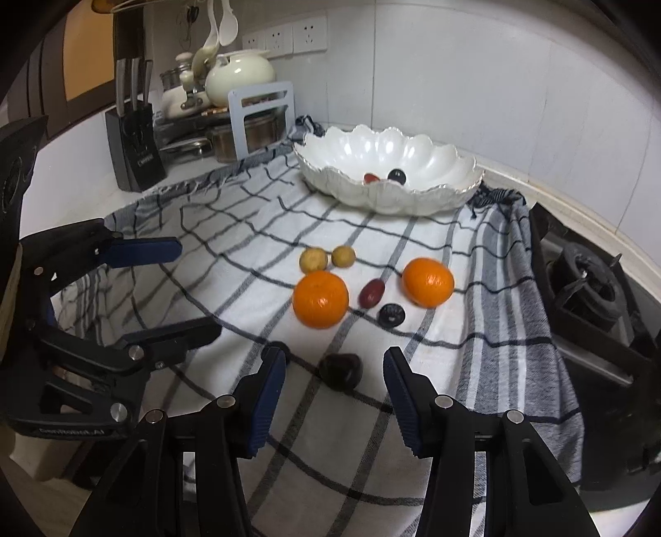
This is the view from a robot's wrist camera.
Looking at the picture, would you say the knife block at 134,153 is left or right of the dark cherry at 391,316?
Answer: left
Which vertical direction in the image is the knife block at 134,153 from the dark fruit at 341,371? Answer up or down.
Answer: up
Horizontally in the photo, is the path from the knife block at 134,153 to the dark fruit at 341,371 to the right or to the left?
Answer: right
